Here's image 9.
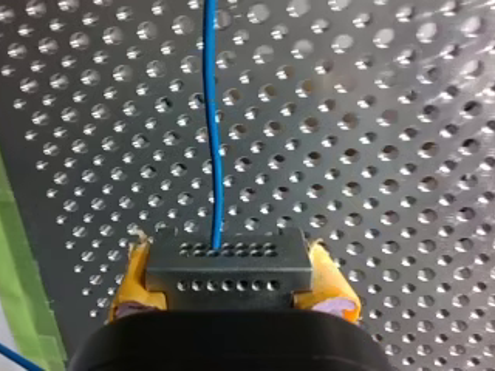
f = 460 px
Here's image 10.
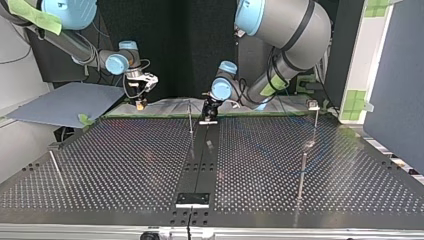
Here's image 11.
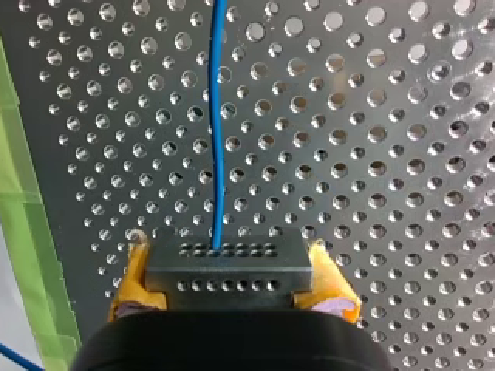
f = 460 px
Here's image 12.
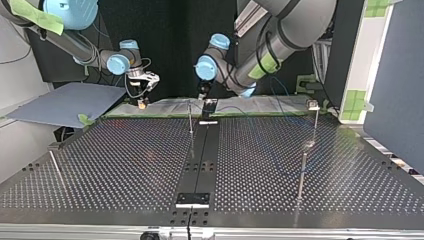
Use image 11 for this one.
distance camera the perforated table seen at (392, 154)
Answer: 26.5 centimeters
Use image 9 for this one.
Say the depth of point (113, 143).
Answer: 28.4 centimeters
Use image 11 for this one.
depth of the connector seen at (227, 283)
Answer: 11.4 centimeters
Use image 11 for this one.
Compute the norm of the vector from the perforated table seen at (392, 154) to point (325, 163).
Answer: 3.6 centimeters
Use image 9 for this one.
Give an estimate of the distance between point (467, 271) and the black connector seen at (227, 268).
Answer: 22.5 centimeters
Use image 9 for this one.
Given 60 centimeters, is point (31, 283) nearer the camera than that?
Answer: yes
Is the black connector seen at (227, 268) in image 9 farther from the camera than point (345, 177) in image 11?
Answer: no
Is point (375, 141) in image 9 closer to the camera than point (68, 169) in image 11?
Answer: yes
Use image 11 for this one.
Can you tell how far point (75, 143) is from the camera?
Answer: 29.4 centimeters
